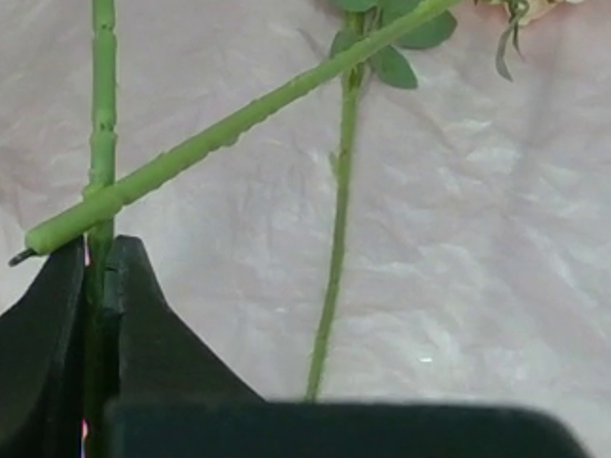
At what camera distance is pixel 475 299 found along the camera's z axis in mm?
392

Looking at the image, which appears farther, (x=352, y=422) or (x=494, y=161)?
(x=494, y=161)

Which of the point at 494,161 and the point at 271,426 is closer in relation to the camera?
the point at 271,426

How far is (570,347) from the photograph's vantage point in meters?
0.383

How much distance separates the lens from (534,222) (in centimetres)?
40.4

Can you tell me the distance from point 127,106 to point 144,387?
36.6cm

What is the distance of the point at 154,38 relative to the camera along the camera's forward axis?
0.444m

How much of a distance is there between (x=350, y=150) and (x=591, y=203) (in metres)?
0.110

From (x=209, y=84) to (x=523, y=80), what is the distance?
159 millimetres

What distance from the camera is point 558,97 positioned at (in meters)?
0.428

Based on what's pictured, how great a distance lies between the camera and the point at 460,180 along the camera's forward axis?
413 mm

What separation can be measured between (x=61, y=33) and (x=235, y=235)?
0.536ft

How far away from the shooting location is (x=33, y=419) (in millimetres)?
67

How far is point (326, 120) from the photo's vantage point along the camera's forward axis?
0.424 m

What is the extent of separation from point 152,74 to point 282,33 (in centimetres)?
7.5

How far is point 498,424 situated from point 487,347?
0.358 metres

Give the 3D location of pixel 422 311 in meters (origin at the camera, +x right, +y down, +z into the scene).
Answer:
(0.050, 0.036, 0.391)

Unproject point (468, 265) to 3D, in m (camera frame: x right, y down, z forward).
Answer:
(0.071, 0.016, 0.398)

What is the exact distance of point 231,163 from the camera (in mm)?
414

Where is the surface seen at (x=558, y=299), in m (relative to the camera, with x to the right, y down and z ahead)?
(0.108, 0.030, 0.391)
